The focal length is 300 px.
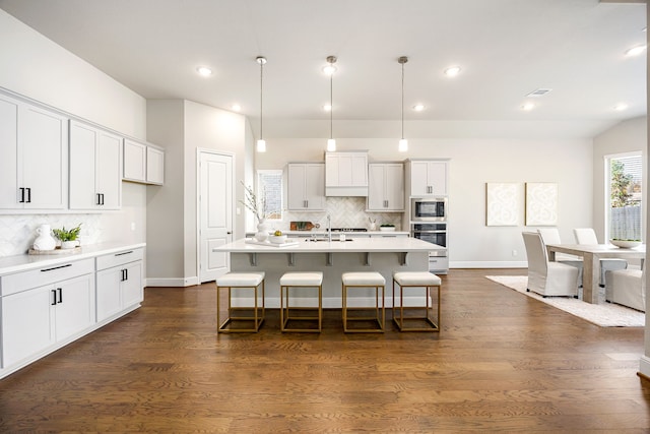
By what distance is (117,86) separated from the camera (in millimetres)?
4395

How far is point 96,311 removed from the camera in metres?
3.17

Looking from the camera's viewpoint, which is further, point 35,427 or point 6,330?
point 6,330

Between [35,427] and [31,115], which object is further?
[31,115]

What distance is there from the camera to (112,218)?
4301 millimetres

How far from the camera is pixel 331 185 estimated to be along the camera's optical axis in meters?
6.21

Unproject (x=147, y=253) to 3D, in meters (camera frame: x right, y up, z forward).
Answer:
(-3.00, -0.62, 5.05)

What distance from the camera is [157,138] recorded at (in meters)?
5.05

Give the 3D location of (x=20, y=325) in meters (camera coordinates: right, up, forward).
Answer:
(-2.43, -0.87, 2.38)

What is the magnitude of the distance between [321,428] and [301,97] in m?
4.53

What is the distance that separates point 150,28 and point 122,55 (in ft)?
2.83

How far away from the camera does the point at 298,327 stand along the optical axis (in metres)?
3.28

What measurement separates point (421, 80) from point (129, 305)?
4.95 m

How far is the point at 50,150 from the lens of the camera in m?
2.95

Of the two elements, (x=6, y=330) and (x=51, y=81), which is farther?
(x=51, y=81)

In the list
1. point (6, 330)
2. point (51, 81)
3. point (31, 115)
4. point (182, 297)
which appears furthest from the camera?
point (182, 297)

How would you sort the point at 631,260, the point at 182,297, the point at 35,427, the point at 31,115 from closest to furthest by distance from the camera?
the point at 35,427 → the point at 31,115 → the point at 182,297 → the point at 631,260

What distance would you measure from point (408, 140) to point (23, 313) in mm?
6523

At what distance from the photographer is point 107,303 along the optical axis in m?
3.31

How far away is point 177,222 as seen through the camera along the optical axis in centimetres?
504

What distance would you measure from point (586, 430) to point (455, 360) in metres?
0.91

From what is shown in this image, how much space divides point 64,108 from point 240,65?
2106mm

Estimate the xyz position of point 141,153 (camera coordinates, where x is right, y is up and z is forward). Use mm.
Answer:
(-2718, 933, 4430)
